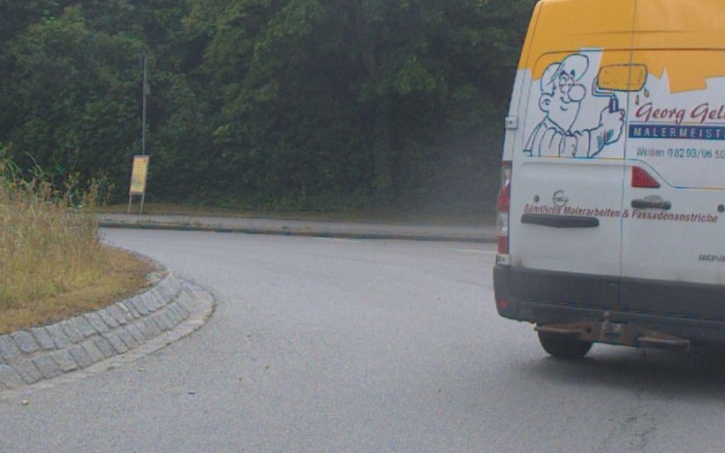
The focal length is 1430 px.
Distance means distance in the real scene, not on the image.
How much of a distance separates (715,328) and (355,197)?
2337 cm

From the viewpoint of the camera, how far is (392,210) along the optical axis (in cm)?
3159

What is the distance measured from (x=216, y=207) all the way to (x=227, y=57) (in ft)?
10.9

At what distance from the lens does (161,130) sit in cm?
3324

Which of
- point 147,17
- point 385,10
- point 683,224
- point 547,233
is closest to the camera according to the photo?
point 683,224

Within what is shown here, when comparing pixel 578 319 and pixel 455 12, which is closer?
pixel 578 319

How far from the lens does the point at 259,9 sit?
32.9 metres

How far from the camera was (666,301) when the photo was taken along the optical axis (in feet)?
28.9

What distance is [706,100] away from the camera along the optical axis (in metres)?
8.75

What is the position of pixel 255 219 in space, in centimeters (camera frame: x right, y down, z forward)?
(-219, -14, 2932)

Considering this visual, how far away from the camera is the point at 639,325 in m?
8.85

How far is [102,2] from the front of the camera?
3552 cm

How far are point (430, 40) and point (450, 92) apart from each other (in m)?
1.77

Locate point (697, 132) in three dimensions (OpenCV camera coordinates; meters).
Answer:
(2.05, -0.55, 8.78)

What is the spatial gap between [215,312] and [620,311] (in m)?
4.11

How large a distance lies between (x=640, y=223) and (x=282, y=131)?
23735 mm

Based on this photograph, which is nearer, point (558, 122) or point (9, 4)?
point (558, 122)

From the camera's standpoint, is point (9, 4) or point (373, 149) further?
point (9, 4)

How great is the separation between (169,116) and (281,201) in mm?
3702

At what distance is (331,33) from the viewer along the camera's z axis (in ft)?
97.3

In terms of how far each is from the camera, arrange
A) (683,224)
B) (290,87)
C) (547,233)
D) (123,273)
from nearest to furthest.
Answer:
(683,224)
(547,233)
(123,273)
(290,87)

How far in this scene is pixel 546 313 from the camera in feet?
30.4

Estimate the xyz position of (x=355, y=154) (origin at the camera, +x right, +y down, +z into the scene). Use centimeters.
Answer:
(-16, -154, 3198)
